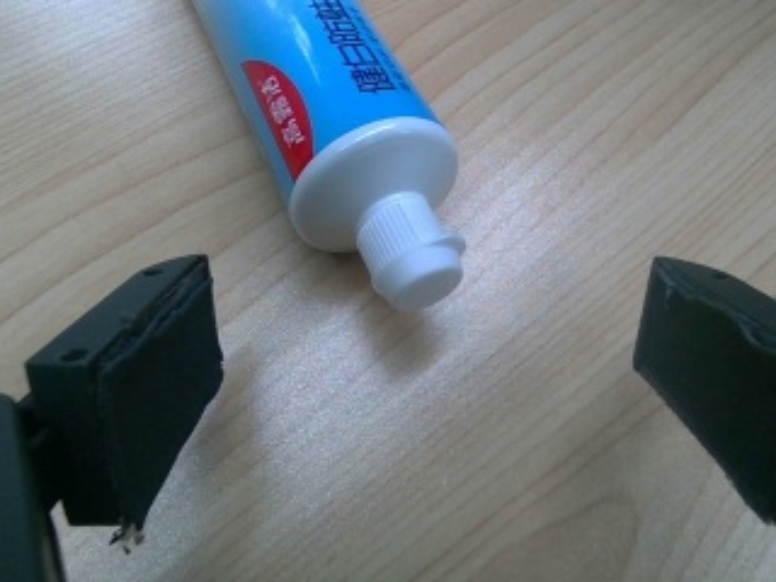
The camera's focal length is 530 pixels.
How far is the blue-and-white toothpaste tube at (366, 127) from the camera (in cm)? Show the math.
True size ≈ 3.3 cm
Edges: (274, 170), (422, 102)
Size in the image = √((422 − 274)² + (170 − 102)²) = 163 px
Distance = focal length × true size ÷ size in the image = 530 × 3.3 ÷ 163 = 10.7 cm
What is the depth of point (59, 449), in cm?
6.5
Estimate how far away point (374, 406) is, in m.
0.114
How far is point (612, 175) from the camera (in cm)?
14.4
